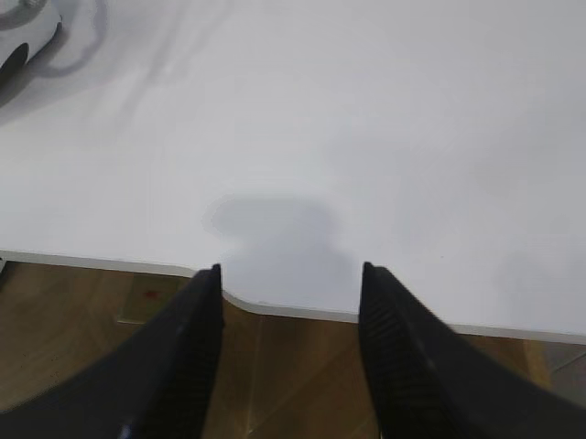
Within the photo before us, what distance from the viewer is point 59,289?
3.970 feet

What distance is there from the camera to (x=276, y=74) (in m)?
0.465

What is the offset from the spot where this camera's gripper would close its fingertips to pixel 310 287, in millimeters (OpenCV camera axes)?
(13, 38, 213)

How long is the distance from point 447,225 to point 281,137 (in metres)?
0.166

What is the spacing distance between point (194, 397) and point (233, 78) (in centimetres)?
40.2

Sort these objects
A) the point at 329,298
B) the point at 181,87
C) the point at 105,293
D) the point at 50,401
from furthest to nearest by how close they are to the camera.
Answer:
the point at 105,293 → the point at 181,87 → the point at 329,298 → the point at 50,401

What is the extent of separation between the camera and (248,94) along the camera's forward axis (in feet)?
1.459

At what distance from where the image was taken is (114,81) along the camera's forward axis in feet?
1.438

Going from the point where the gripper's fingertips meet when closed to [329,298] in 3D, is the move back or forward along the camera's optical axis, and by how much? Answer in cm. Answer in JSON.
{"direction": "forward", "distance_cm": 20.9}

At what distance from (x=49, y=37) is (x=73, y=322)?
2.993 ft

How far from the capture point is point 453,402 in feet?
0.208

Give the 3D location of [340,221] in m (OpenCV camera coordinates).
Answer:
(0.037, 0.016, 0.369)

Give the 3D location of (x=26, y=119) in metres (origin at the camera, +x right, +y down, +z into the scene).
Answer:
(-0.238, -0.074, 0.401)

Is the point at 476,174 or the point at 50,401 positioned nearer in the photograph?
the point at 50,401

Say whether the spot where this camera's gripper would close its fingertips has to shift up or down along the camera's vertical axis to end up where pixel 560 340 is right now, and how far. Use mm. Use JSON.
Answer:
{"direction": "down", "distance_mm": 78}

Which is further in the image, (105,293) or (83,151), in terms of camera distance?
(105,293)

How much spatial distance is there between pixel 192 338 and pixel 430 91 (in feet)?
1.437

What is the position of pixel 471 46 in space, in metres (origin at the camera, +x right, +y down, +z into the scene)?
(0.203, -0.181, 0.522)

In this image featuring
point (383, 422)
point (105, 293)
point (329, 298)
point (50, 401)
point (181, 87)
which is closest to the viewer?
point (50, 401)

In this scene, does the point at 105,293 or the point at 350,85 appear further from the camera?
the point at 105,293

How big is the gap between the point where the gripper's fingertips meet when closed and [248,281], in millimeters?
217

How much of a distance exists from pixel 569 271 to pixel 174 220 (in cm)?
31.6

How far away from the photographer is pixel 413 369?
8.0 cm

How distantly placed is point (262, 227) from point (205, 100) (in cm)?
15.3

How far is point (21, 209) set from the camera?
0.350m

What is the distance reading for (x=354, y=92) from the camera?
0.460m

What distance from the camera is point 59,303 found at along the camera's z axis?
119.1 cm
